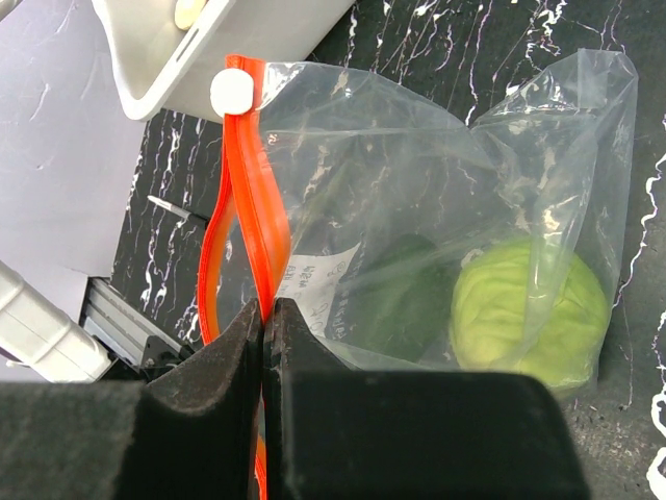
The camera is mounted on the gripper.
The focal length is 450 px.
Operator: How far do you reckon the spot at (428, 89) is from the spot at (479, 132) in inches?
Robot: roughly 2.7 inches
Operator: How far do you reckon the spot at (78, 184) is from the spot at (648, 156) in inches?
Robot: roughly 28.4 inches
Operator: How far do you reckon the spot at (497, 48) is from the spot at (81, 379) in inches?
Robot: roughly 19.7 inches
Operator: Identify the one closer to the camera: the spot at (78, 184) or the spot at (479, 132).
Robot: the spot at (479, 132)
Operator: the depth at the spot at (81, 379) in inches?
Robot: roughly 17.7 inches
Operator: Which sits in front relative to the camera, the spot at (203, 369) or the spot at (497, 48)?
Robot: the spot at (203, 369)
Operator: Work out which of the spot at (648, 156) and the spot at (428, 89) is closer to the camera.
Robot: the spot at (648, 156)
